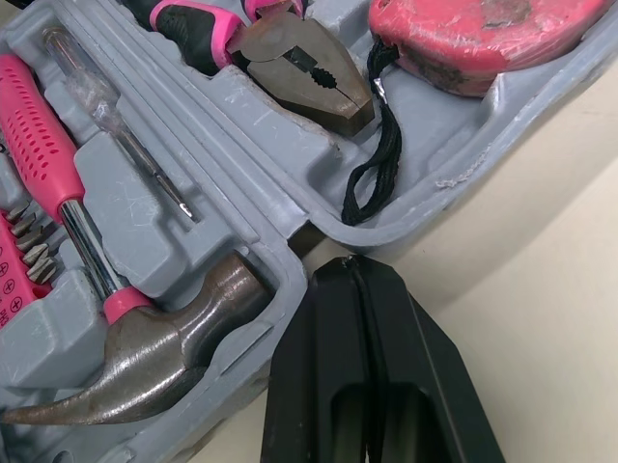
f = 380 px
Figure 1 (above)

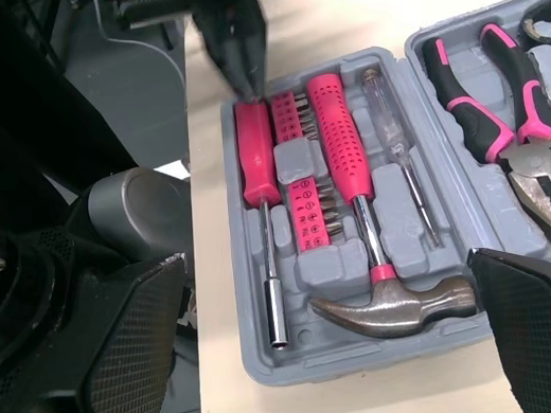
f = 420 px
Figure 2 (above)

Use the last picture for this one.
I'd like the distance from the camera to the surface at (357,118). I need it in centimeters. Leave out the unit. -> 25.9
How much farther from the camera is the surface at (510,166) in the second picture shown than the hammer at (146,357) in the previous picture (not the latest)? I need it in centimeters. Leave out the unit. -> 10.9
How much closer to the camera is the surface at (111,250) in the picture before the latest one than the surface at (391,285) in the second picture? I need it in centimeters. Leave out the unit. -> 7.9
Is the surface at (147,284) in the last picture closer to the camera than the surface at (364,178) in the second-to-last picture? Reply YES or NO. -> YES
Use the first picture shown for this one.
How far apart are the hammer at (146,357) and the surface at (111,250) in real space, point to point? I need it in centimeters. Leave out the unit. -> 3.6
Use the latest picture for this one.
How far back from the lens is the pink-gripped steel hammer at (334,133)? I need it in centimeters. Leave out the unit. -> 24.7
